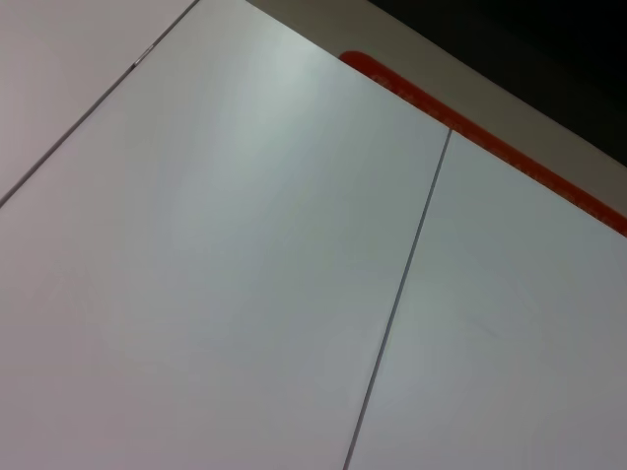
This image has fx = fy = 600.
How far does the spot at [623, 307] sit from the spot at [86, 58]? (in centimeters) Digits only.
74.7
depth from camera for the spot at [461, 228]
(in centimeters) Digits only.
77.6
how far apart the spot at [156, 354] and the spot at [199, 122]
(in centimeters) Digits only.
27.8
